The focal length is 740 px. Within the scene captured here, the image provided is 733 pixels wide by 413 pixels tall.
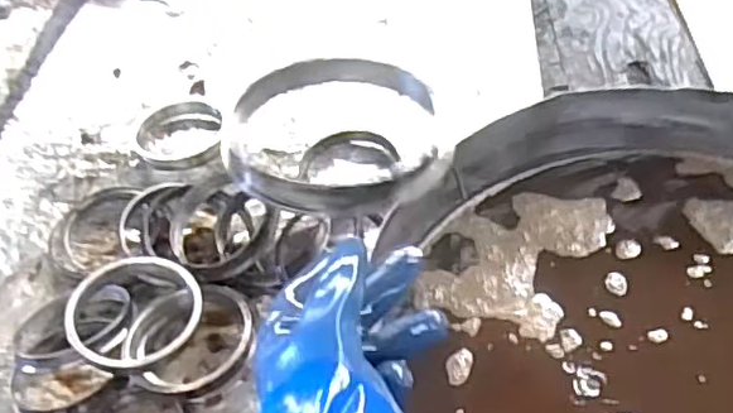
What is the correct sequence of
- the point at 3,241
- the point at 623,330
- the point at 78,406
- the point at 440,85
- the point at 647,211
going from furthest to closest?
the point at 440,85, the point at 3,241, the point at 78,406, the point at 647,211, the point at 623,330

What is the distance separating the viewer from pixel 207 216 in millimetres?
1213

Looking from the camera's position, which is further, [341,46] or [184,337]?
[341,46]

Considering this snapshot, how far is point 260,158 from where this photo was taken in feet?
4.203

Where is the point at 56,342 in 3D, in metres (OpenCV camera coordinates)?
(-0.441, 0.194, 1.056)

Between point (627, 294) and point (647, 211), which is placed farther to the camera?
point (647, 211)

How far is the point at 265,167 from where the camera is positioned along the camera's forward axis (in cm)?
127.2

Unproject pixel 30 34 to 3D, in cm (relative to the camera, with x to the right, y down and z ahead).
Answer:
(-75.9, -38.8, 168.1)

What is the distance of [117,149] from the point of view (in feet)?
4.376

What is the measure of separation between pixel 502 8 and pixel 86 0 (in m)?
0.954

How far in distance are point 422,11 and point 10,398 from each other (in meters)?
1.062

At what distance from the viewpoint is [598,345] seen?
2.148 feet

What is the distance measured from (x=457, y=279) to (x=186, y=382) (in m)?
0.456

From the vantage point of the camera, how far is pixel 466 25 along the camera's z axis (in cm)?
152.2

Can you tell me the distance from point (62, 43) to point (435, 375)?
4.275 feet

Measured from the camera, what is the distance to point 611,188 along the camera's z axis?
780 mm

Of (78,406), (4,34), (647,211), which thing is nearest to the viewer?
(647,211)

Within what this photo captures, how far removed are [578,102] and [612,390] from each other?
29.5 centimetres

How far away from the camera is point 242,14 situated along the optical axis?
167.4 centimetres

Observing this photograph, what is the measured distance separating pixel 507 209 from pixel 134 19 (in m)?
1.189

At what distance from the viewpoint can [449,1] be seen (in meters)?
1.604

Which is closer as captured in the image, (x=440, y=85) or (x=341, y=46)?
(x=440, y=85)

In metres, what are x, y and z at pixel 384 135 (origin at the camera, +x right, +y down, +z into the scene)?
(0.031, -0.124, 1.312)
